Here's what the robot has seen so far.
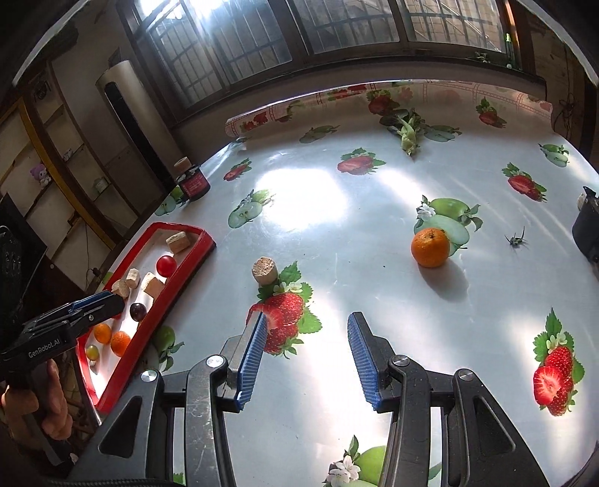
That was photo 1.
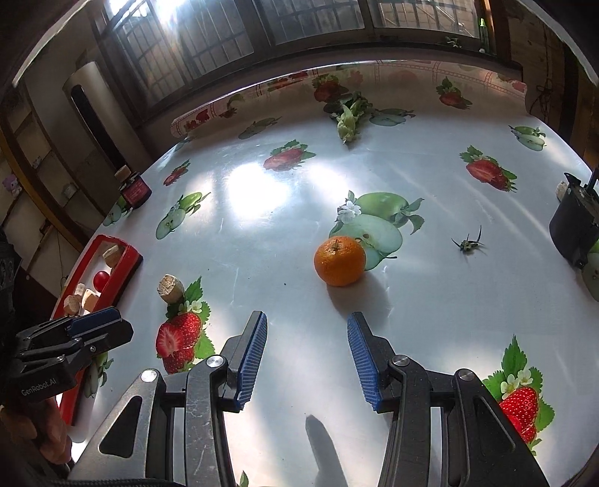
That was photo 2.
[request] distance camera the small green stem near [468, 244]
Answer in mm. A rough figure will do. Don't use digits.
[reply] one hundred fifty-three millimetres
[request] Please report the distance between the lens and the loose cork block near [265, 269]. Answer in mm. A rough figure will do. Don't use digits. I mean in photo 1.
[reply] two hundred twenty-six millimetres
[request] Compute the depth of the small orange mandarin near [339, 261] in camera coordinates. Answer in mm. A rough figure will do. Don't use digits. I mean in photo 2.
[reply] one hundred forty-eight millimetres
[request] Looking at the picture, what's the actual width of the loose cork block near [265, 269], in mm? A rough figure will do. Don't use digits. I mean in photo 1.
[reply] twenty-five millimetres
